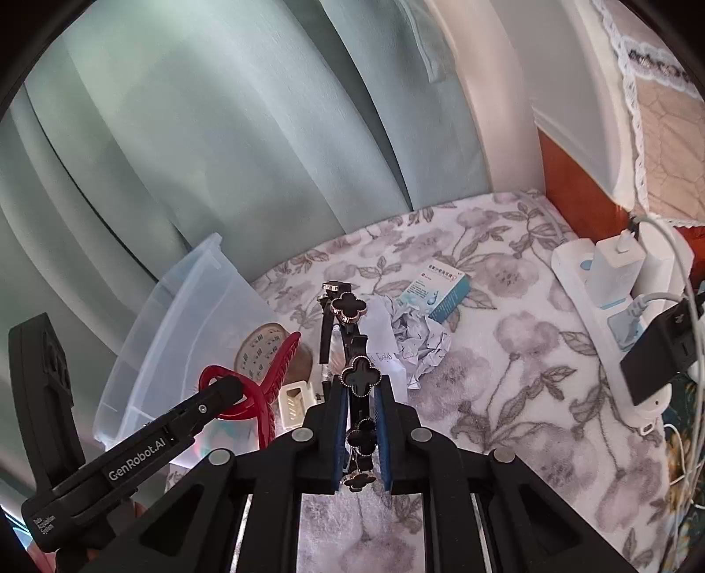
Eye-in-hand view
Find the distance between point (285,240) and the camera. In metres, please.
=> 0.447 metres.
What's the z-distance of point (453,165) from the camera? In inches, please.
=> Point (453,165) sits about 12.6 inches away.
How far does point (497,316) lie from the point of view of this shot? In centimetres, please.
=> That's 23.6 centimetres.
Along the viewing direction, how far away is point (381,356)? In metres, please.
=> Its depth is about 0.191 metres.
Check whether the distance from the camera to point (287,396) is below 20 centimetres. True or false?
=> False
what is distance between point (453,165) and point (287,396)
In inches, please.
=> Roughly 14.3 inches in a straight line.
